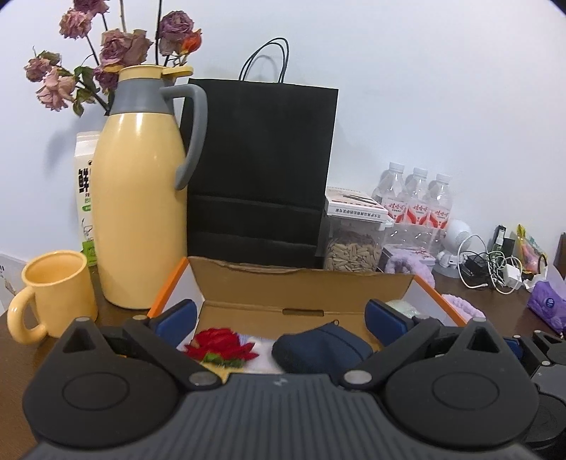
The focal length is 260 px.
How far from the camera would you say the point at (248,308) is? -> about 0.348m
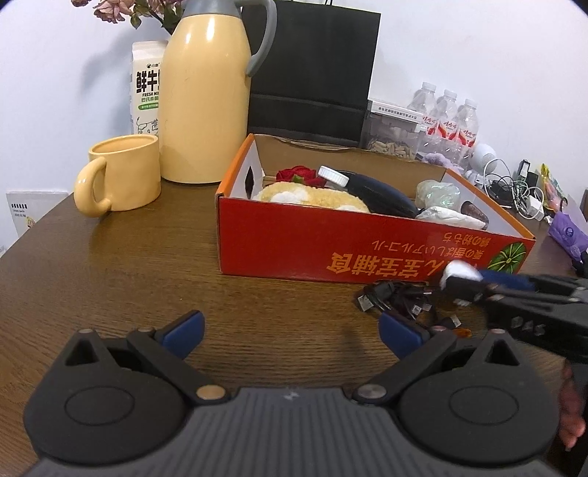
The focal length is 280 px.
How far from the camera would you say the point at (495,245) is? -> about 0.211m
